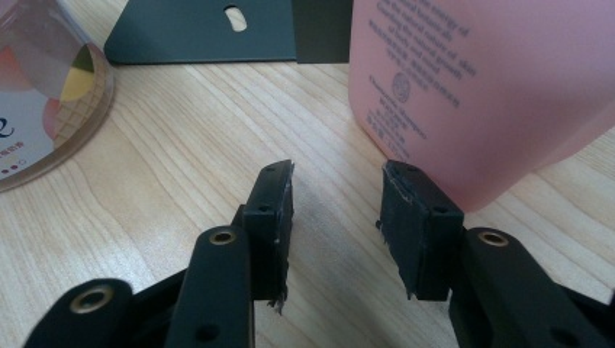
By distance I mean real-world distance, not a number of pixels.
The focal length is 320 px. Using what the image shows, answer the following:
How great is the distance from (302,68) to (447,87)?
0.309ft

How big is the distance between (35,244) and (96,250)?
0.077 ft

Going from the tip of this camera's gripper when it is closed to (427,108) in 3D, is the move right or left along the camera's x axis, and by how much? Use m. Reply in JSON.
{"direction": "right", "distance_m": 0.021}

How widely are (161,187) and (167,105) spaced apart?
4.3cm

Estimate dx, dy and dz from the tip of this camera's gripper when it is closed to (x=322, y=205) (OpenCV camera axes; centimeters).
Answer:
(-0.3, 0.5, 0.3)

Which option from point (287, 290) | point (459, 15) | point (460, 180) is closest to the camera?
point (459, 15)

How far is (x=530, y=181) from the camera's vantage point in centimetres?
11.5

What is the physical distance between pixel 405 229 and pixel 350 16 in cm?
9.5

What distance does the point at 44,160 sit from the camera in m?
0.122

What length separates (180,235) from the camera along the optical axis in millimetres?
112

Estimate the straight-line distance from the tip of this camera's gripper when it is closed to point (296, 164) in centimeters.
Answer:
2.0

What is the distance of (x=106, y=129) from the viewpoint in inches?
5.44

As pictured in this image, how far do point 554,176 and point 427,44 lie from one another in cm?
8.6

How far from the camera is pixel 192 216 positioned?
11.5 cm

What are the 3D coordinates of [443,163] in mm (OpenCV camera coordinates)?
(32, -3, 75)

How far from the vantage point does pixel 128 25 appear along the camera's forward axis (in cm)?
17.3

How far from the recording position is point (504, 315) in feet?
0.158

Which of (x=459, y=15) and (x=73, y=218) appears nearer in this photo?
(x=459, y=15)

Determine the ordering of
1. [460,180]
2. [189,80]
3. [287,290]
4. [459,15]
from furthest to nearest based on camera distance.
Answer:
[189,80] > [287,290] > [460,180] > [459,15]

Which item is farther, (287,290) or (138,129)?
(138,129)

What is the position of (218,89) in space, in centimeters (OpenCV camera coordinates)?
(-4.1, -3.9, 14.7)

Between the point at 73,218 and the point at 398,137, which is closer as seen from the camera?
the point at 398,137

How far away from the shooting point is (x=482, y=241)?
63 mm

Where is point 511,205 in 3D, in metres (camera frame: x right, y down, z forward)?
(0.072, 0.011, 0.111)

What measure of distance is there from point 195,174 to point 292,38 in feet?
0.283

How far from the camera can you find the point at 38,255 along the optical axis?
0.363ft

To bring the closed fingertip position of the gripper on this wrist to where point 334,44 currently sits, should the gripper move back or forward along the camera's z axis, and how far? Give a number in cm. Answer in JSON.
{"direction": "forward", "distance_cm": 3.0}
